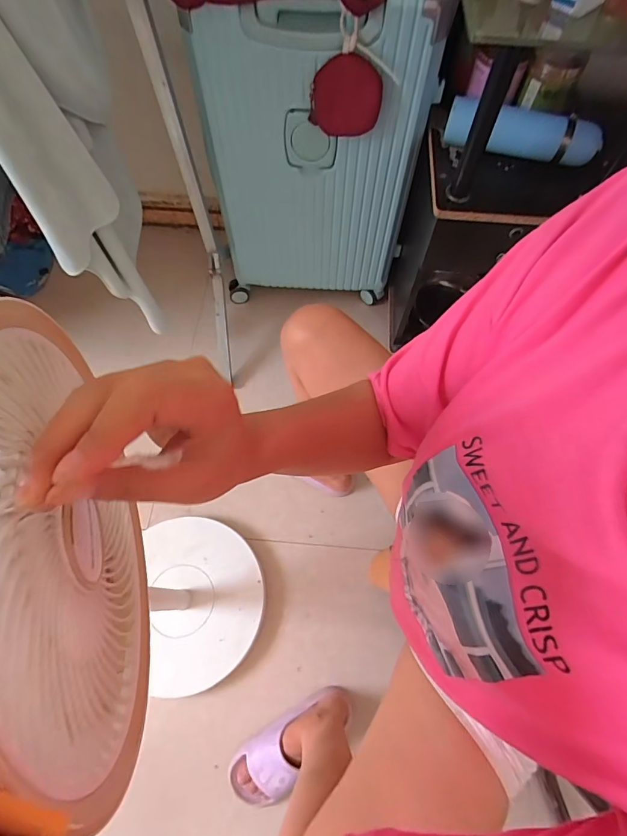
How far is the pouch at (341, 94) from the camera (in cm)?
68.5
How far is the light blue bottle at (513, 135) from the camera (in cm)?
70.2
